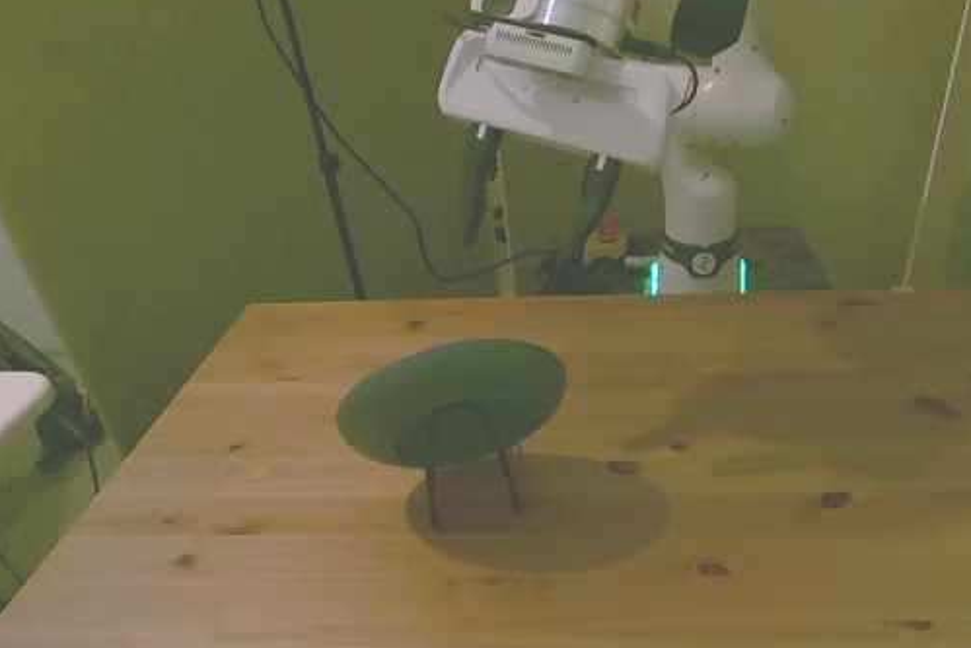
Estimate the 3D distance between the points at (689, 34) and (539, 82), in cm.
15.6
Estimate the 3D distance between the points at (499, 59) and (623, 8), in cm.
11.0
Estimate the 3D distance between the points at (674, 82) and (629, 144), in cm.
6.0
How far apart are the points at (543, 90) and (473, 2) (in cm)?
9.1
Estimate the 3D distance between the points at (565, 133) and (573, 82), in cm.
4.1
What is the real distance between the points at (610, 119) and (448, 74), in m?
0.147
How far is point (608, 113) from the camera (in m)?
0.596
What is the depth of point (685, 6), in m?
0.657
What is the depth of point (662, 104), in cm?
58.3
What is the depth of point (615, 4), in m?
0.584
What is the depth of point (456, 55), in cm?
63.0
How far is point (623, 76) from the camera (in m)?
0.592
